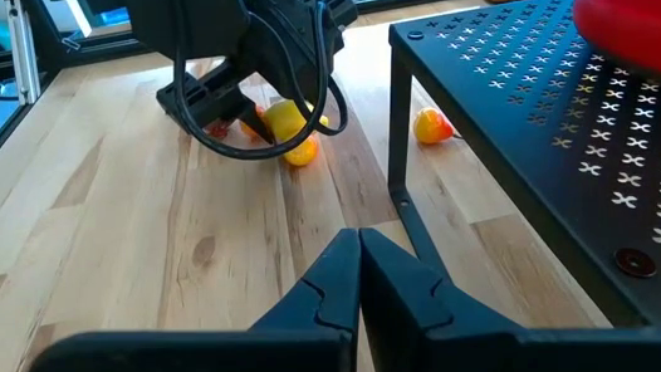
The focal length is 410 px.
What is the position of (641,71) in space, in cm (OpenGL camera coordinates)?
(12.6, 4.7, -16.4)

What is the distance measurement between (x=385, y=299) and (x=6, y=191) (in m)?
0.46

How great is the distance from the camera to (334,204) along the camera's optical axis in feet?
1.10

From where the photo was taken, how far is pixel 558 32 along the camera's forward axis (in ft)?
0.73

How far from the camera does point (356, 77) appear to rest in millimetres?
499

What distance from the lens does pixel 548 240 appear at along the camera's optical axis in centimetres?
13.0

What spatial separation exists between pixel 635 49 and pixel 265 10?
221 millimetres

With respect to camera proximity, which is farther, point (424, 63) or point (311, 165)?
point (311, 165)

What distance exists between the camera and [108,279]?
30.1cm

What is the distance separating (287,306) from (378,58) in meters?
0.51

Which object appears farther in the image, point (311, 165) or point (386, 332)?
point (311, 165)

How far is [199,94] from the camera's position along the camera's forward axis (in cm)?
30.9

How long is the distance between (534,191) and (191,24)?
184mm

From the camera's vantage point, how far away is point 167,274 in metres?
0.30

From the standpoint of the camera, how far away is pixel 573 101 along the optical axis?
17.1cm

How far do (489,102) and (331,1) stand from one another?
0.21m

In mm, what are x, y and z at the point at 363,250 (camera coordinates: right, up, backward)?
(7, -14, -90)

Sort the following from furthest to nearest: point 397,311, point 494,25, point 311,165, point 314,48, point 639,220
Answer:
1. point 311,165
2. point 314,48
3. point 494,25
4. point 639,220
5. point 397,311

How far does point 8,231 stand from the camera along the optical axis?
352 millimetres

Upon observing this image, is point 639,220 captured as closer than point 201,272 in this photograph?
Yes

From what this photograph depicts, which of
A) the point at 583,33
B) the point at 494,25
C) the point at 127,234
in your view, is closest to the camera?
the point at 583,33

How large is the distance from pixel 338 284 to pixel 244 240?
0.833ft

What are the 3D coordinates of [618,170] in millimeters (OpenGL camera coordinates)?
(97, 5, -138)
